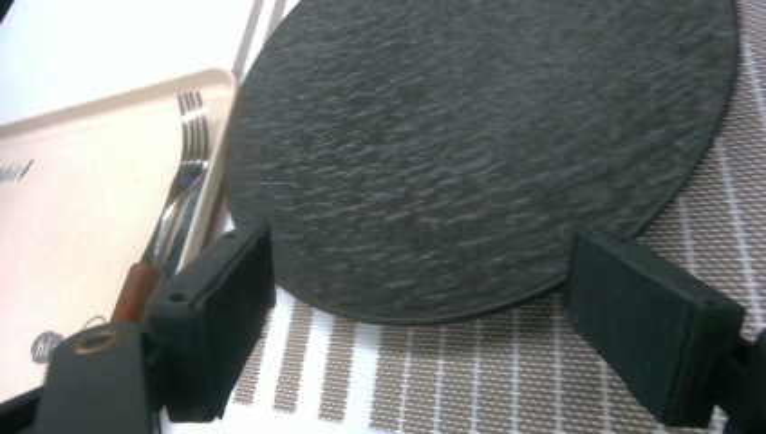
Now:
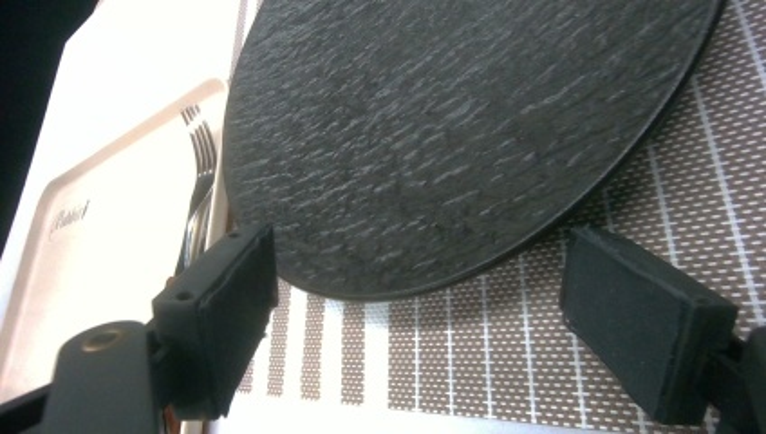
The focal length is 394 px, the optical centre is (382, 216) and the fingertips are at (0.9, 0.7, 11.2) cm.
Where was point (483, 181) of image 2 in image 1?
[497, 231]
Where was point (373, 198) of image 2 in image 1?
[383, 225]
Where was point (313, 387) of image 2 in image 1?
[289, 399]
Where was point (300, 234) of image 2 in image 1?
[304, 246]
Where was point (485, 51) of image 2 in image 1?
[507, 114]
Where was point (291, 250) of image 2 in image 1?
[293, 260]
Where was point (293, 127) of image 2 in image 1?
[304, 139]
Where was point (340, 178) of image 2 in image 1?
[350, 199]
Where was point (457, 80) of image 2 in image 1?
[478, 134]
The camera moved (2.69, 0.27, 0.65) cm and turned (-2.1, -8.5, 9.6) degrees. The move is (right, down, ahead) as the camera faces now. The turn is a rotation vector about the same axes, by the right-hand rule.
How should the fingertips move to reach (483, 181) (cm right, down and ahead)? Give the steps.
Match in image 1: (497, 231)
Lens distortion: small
Without the rotation = (497, 231) rotated by (2.1, 8.5, -9.6) degrees = (563, 191)
Disparity in x = 563 - 483 = 80 px
Pixels from centre = 563 - 382 = 181 px
Depth = (focal length * move right - pixels from centre * move ahead) / disparity = (394 * 2.69 - 181 * 0.65) / 80 = (1059.86 - 117.65) / 80 = 942.21 / 80 = 11.8 cm
Right of the camera = (x - centre x) * depth / focal length = (483 - 382) * 11.8 / 394 = 3.0 cm
Down from the camera = (y - centre y) * depth / focal length = (181 - 216) * 11.8 / 394 = -1.0 cm
Offset = (right, down, depth) - fingertips = (3.0, -1.0, 11.8) - (0.9, 0.7, 11.2) = (2.1, -1.7, 0.6) cm
Would closing now pinch that exact spot? maybe
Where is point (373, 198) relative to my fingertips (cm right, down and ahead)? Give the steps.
Match in image 1: (383, 225)
Lens distortion: small
Without the rotation = (383, 225) rotated by (2.1, 8.5, -9.6) degrees = (442, 205)
Disparity in x = 442 - 373 = 69 px
Pixels from centre = 442 - 382 = 60 px
Depth = (focal length * move right - pixels from centre * move ahead) / disparity = (394 * 2.69 - 60 * 0.65) / 69 = (1059.86 - 39) / 69 = 1020.86 / 69 = 14.8 cm
Right of the camera = (x - centre x) * depth / focal length = (373 - 382) * 14.8 / 394 = -0.3 cm
Down from the camera = (y - centre y) * depth / focal length = (198 - 216) * 14.8 / 394 = -0.7 cm
Offset = (right, down, depth) - fingertips = (-0.3, -0.7, 14.8) - (0.9, 0.7, 11.2) = (-1.2, -1.4, 3.6) cm
Would closing now pinch that exact spot? no
